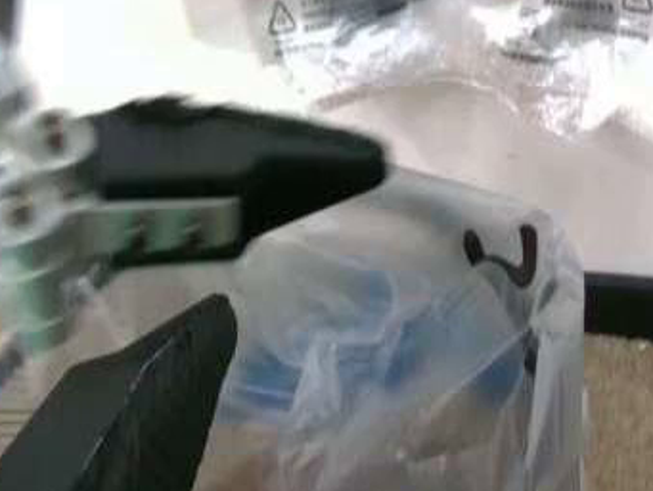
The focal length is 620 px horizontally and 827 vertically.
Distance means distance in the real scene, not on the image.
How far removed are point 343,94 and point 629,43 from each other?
200 millimetres

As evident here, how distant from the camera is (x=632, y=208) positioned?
17.41 inches

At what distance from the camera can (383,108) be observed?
49.6 cm

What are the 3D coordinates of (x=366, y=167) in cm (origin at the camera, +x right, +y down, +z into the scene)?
(1.0, -1.3, 14.3)

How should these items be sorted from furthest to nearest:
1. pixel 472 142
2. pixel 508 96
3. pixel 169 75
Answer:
1. pixel 169 75
2. pixel 472 142
3. pixel 508 96

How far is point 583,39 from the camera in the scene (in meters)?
0.35

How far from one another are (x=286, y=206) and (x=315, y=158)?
0.01 meters

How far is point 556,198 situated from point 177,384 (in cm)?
42.2

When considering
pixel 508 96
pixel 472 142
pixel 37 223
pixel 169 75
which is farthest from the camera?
pixel 169 75

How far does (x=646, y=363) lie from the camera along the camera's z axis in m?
0.48

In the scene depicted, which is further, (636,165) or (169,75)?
(169,75)

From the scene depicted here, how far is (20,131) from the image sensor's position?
12.5cm

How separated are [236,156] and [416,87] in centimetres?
35.2

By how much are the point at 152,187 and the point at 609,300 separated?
446 millimetres

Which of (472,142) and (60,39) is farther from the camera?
(60,39)

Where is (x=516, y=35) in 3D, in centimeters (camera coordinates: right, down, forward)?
(11.9, -9.9, 38.3)

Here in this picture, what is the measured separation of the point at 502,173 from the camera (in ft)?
1.58

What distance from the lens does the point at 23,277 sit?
125mm

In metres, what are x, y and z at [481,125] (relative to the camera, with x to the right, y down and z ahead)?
(0.119, -0.068, 0.467)

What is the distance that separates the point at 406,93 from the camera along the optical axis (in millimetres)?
477

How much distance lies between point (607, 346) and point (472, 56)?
226mm

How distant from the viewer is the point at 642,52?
0.32 meters

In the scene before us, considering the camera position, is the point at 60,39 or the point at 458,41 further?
the point at 60,39
